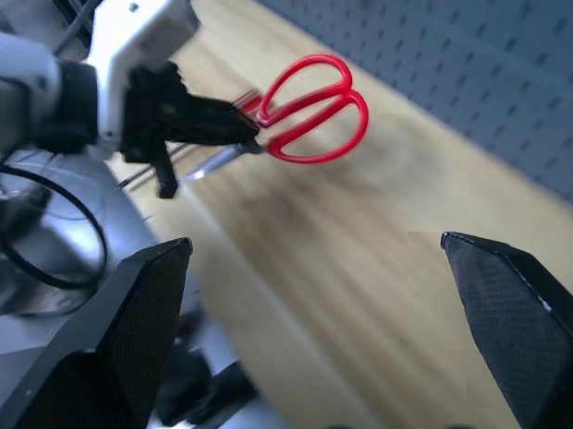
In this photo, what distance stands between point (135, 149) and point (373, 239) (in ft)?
0.656

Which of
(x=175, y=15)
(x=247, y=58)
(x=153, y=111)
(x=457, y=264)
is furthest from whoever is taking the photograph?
(x=247, y=58)

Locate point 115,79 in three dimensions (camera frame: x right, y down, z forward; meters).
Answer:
(-0.097, -0.076, 0.203)

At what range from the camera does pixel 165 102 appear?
231 millimetres

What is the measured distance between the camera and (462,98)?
31.4cm

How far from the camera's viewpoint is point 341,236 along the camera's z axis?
1.040 ft

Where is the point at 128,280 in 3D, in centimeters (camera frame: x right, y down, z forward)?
(-3.2, 1.3, 7.4)

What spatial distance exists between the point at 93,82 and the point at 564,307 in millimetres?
237

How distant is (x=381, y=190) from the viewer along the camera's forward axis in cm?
33.0

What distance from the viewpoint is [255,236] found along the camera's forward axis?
328mm

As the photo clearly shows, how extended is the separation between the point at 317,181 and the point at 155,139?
0.156m

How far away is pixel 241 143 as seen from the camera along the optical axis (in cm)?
28.3

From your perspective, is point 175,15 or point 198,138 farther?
point 198,138

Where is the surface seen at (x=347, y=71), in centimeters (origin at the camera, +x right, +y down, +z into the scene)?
(4.7, -11.0, 27.9)

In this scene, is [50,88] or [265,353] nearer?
[50,88]

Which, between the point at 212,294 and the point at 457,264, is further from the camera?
the point at 212,294

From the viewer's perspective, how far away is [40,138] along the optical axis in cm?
20.6

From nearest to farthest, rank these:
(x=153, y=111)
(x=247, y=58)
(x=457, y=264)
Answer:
1. (x=457, y=264)
2. (x=153, y=111)
3. (x=247, y=58)

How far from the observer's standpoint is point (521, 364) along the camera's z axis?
0.230 ft

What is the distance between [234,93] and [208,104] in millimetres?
172

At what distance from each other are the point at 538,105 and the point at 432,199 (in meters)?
0.104

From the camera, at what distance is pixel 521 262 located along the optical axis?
0.075 metres

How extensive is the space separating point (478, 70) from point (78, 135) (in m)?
0.291
